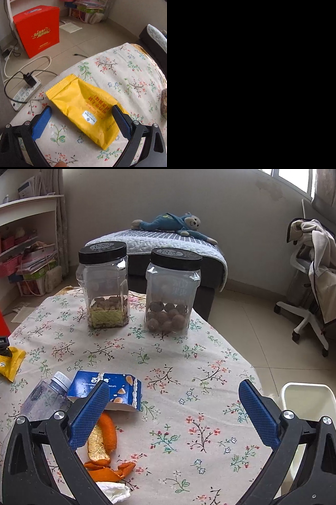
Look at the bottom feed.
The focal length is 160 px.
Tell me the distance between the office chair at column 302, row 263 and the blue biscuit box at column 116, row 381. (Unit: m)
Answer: 1.211 m.
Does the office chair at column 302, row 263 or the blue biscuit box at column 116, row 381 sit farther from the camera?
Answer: The office chair.
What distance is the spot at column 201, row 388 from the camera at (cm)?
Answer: 24.3 cm.
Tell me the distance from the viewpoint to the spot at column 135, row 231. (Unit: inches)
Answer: 25.8 in.
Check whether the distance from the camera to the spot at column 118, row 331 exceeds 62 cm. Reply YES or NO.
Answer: NO.
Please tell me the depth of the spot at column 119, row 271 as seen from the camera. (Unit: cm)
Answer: 25.3 cm.
